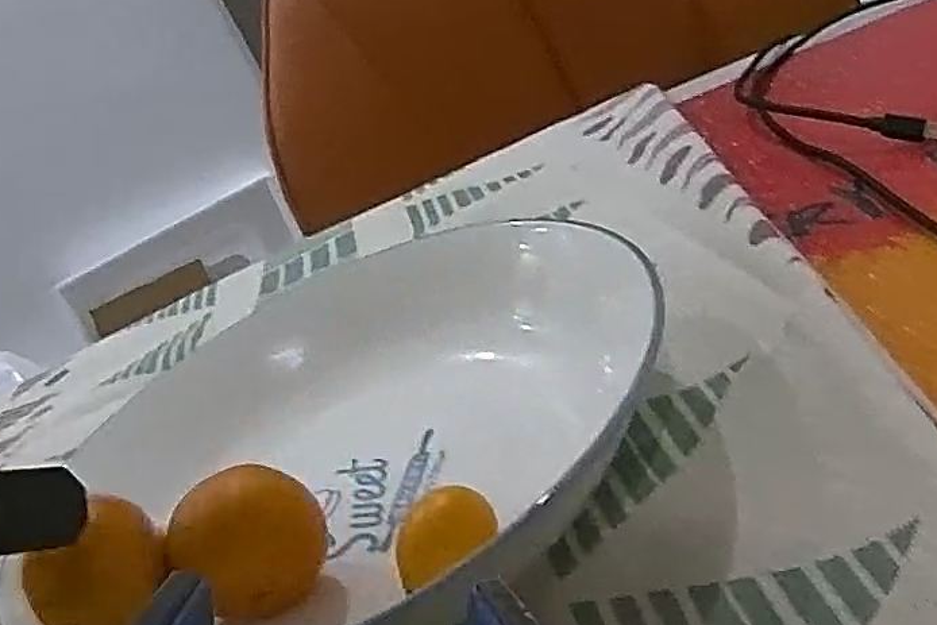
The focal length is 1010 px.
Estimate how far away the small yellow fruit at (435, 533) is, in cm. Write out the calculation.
Real span: about 2.5 cm
Opposite edges: (396, 558), (487, 501)
Span in pixels = sqrt((487 - 396)^2 + (558 - 501)^2) = 107 px
Distance = focal length * real span / span in pixels = 1010 * 2.5 / 107 = 23.6 cm
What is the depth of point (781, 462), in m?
0.217
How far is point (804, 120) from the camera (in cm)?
38.8
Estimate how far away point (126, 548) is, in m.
0.247
